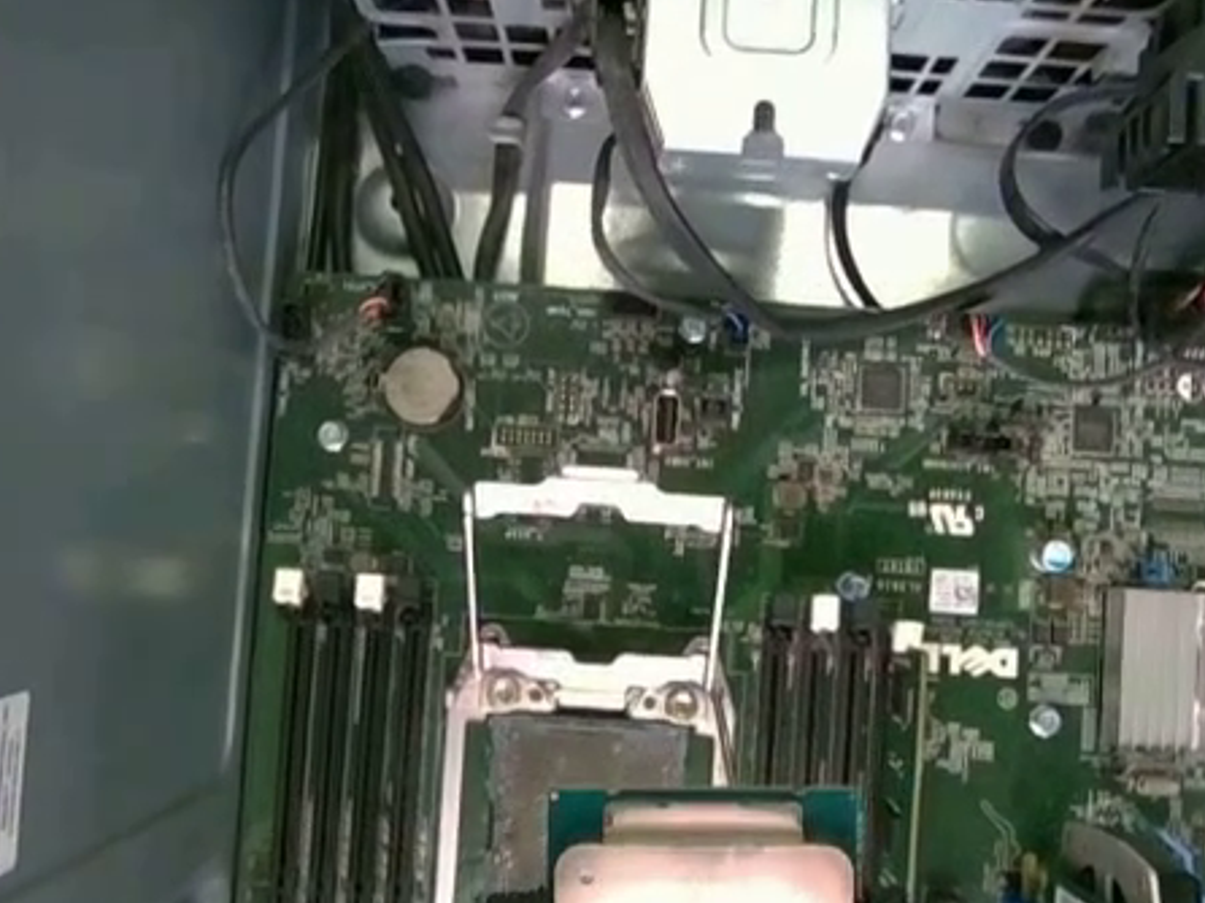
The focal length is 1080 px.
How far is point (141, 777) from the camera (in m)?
0.23
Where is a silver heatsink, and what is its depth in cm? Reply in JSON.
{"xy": [1195, 661], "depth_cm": 27.5}
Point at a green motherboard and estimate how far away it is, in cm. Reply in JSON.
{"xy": [930, 574], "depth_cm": 28.6}
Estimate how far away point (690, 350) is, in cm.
28.9
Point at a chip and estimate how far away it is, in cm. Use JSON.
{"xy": [882, 390], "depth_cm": 28.9}
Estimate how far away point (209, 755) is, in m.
0.26
